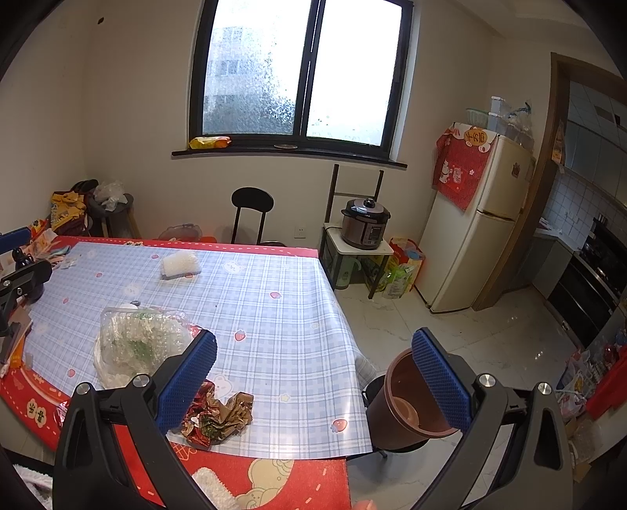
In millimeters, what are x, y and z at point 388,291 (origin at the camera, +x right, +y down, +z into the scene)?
(575, 232, 1744)

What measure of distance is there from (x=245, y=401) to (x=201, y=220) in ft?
4.66

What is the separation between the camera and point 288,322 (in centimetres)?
56.3

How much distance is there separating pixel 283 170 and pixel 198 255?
3.060ft

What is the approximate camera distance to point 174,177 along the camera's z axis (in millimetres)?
1297

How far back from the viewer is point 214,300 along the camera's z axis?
0.59 metres

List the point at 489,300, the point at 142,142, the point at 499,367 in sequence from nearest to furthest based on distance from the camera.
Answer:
the point at 142,142 → the point at 499,367 → the point at 489,300

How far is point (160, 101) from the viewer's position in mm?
999

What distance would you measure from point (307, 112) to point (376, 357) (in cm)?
159.7

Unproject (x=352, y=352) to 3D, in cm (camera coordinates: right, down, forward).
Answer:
(8.3, 18.8, 46.5)

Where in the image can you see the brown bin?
(404, 408)

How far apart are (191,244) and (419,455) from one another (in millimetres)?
1398

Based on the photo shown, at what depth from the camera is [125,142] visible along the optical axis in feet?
3.47

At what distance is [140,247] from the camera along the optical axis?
720 mm

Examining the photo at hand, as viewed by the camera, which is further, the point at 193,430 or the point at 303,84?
the point at 303,84

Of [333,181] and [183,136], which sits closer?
[183,136]

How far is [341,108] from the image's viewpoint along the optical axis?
1.41m

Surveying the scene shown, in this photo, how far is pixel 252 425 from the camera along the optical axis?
34.7cm
